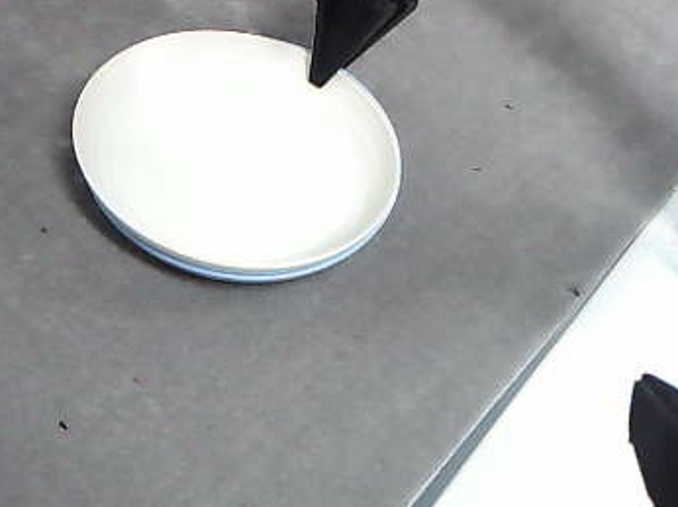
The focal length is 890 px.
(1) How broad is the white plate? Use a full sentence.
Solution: The span of the white plate from edge to edge is 203 mm.
